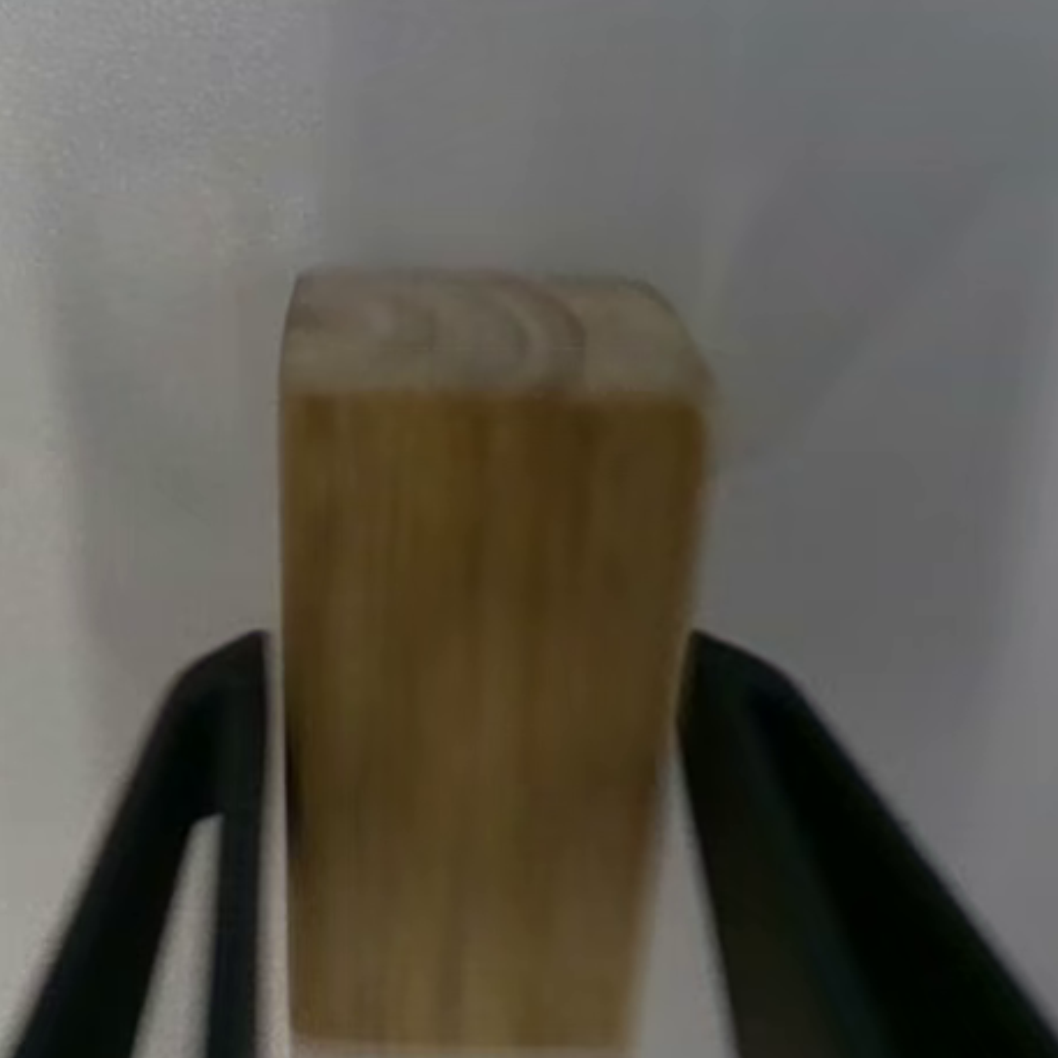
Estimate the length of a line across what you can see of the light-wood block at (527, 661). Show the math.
Real size ≈ 2.7 cm
Opposite edges: (282, 657), (680, 665)
Apparent size = √((680 − 282)² + (665 − 657)²) = 398 px
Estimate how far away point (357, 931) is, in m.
0.110
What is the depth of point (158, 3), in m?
0.115
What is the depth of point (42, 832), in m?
0.153
